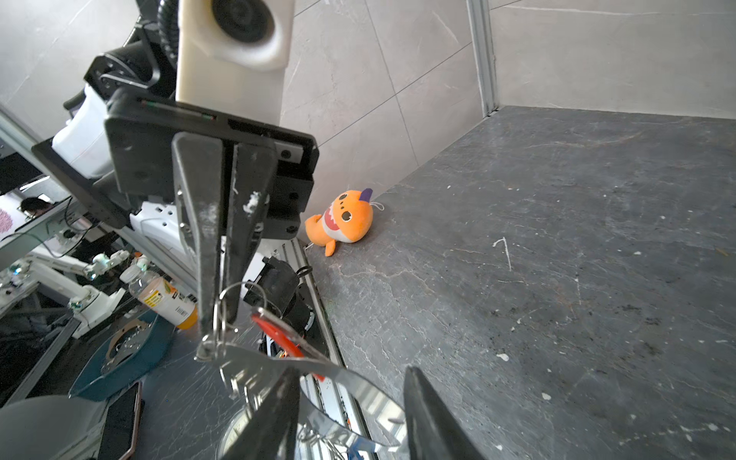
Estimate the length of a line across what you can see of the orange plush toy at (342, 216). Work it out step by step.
Physical span ≈ 10.3 cm
Edge pixels: (332, 202), (359, 239)
Apparent span = √((359 − 332)² + (239 − 202)²) = 46 px
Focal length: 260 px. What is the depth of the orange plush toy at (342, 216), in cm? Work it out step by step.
Distance = focal length × physical span ÷ apparent span = 260 × 10.3 ÷ 46 = 58.2 cm
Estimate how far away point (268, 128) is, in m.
0.143
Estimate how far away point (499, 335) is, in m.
0.340
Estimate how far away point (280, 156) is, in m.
0.157
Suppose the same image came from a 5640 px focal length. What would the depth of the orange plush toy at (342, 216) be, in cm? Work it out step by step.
Distance = focal length × physical span ÷ apparent span = 5640 × 10.3 ÷ 46 = 1262.9 cm
